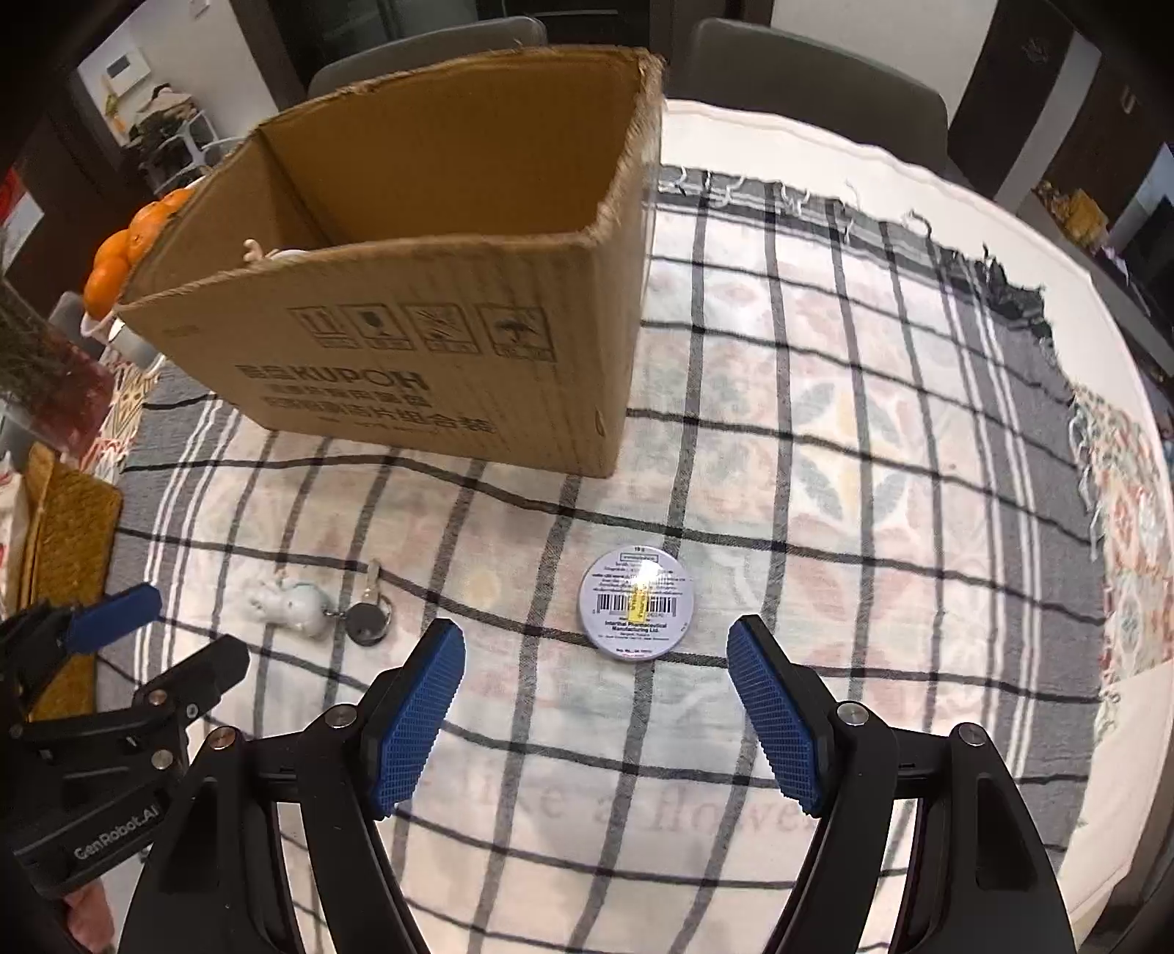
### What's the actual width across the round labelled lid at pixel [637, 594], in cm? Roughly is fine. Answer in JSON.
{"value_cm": 5}

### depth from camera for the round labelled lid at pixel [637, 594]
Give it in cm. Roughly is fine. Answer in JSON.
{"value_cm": 19}

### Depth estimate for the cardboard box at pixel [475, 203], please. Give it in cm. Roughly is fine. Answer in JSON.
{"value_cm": 22}

